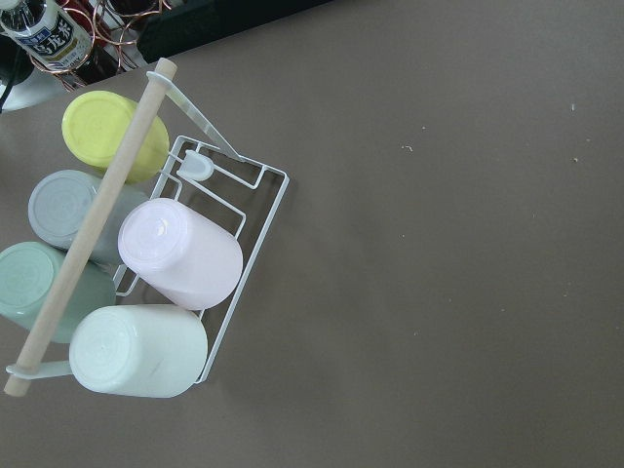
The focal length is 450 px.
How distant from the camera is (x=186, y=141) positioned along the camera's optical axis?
50.3 cm

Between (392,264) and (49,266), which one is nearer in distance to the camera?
(49,266)

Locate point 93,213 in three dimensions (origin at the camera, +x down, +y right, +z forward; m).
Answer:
(-0.016, -0.150, 0.311)

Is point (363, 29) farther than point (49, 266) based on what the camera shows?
Yes

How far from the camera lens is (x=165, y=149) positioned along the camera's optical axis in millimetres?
412

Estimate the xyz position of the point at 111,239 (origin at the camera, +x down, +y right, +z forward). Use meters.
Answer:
(0.002, -0.155, 0.350)

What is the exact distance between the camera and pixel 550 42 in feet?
1.524

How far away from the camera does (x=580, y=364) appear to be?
409mm

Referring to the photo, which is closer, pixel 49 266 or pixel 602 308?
pixel 49 266

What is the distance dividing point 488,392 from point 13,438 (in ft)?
1.587

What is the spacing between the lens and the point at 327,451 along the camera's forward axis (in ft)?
1.401

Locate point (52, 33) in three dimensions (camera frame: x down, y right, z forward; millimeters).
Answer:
(-215, -276, 478)

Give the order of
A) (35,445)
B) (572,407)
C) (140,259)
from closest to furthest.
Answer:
(140,259) → (572,407) → (35,445)

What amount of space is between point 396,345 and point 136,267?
250 mm

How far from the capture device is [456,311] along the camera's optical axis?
43.2 cm

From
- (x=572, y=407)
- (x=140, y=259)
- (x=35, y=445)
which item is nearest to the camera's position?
(x=140, y=259)

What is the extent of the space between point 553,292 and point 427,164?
0.170 m

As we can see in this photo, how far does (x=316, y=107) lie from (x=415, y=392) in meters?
0.307

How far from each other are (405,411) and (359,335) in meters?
0.081

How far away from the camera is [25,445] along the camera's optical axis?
469 millimetres

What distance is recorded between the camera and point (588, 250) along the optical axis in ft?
1.393

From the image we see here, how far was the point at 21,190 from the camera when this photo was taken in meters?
0.520

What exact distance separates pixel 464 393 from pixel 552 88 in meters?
0.314
